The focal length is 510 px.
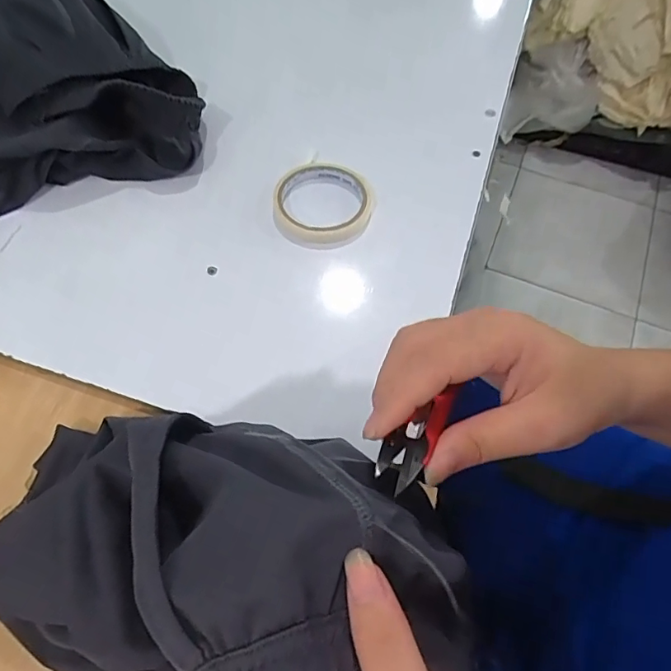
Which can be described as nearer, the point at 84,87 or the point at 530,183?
the point at 84,87

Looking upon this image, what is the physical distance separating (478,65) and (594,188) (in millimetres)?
735

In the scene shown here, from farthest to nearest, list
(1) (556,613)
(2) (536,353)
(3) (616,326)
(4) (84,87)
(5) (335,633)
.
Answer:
(3) (616,326), (4) (84,87), (1) (556,613), (2) (536,353), (5) (335,633)

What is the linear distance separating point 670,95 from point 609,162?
0.25m

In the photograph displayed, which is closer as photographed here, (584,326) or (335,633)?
(335,633)

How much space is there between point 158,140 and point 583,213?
1361mm

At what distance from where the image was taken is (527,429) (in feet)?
0.74

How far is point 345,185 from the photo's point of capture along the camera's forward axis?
0.52 meters

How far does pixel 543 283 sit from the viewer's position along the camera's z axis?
4.731 ft

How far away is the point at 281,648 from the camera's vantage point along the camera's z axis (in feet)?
0.60

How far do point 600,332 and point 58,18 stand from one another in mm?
1353

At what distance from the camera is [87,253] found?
50.1 centimetres

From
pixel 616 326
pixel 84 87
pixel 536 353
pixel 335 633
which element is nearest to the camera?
pixel 335 633

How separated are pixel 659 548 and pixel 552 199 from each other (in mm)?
1385

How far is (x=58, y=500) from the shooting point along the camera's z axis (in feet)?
1.06

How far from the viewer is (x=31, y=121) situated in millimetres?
469

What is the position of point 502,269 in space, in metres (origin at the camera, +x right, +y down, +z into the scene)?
(0.467, -0.183, 1.436)

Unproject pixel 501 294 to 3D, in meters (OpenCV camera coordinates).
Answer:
(0.439, -0.108, 1.357)

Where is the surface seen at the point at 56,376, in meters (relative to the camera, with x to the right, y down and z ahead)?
(-0.227, 0.033, 0.418)

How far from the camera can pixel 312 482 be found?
0.21 metres

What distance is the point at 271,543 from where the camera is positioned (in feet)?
0.64

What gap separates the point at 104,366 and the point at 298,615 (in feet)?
1.37

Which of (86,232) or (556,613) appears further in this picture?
(86,232)
